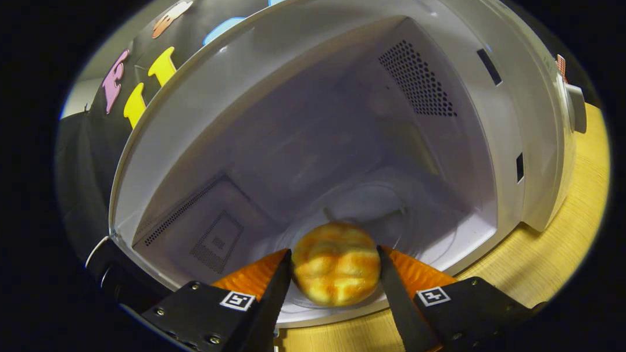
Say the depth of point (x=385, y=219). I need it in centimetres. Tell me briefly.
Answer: Point (x=385, y=219) appears at a camera distance of 18.3 cm.
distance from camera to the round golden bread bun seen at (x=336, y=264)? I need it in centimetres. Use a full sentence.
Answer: The camera is separated from the round golden bread bun seen at (x=336, y=264) by 10.8 cm.
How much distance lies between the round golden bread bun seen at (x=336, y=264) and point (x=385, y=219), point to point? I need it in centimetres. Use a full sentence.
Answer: The round golden bread bun seen at (x=336, y=264) and point (x=385, y=219) sit about 9.7 cm from each other.
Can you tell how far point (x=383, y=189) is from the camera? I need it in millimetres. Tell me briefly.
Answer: Point (x=383, y=189) lies at roughly 221 mm from the camera.
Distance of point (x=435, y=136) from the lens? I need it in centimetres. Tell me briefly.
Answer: The z-distance from the camera to point (x=435, y=136) is 11.1 cm.
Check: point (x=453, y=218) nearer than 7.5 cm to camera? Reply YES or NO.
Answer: NO
